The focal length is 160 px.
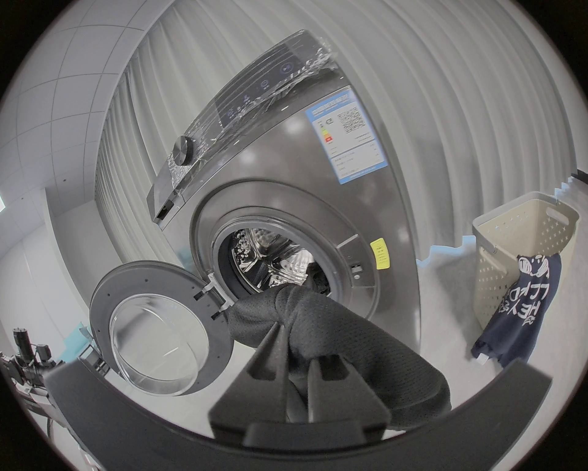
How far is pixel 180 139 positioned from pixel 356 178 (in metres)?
0.32

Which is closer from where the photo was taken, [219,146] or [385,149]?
[385,149]

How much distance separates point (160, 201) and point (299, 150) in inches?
15.17

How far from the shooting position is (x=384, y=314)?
10.72 inches

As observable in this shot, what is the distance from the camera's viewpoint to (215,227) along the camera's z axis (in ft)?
1.08

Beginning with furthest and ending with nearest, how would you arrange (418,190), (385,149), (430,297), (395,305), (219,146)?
(418,190)
(430,297)
(395,305)
(219,146)
(385,149)

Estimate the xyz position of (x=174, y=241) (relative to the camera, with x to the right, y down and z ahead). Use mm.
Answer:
(-354, 20, 400)

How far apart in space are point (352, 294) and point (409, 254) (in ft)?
0.42

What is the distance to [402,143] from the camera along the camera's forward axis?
22.14 inches

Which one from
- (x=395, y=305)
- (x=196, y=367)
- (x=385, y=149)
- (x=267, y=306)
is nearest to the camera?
(x=267, y=306)

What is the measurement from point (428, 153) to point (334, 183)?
0.71 metres

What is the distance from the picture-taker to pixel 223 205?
11.57 inches

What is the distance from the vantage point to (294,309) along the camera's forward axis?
7.9 cm

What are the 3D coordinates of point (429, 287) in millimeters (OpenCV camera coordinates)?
(611, 238, 570)

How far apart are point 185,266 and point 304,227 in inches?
16.75

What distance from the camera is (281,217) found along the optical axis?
26.6cm

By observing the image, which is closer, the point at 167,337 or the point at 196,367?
the point at 167,337

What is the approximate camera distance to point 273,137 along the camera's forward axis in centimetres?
20.1

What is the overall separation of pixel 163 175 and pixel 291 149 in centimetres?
33.1

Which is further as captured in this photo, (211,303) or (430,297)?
(430,297)

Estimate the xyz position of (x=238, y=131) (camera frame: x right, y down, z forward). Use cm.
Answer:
(-8.6, -15.6, 20.6)

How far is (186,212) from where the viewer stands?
324 millimetres

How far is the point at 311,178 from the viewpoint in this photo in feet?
0.70
